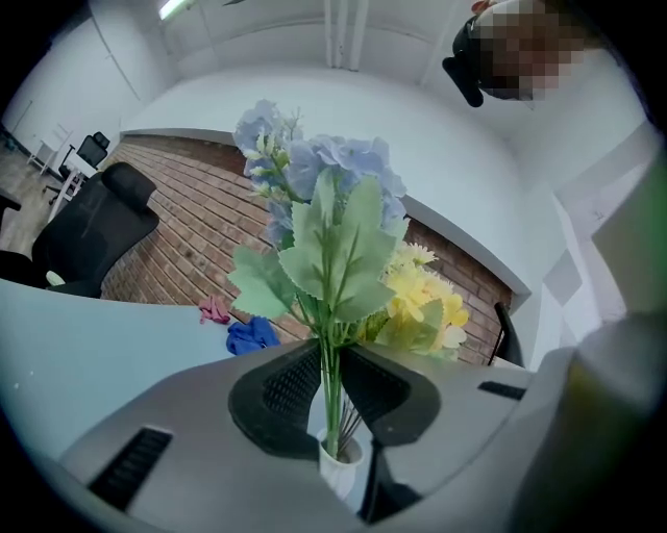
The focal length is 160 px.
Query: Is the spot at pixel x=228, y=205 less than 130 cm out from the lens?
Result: Yes
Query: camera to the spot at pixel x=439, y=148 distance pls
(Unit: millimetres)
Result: That's 600 mm.
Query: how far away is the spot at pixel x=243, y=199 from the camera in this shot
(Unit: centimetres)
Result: It's 62.2 cm away.
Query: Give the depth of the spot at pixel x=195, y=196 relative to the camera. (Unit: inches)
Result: Depth: 24.4 in.
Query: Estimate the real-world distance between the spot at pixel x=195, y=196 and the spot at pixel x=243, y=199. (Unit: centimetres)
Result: ~30.9 cm
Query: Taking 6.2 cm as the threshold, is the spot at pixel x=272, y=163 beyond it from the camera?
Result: Yes
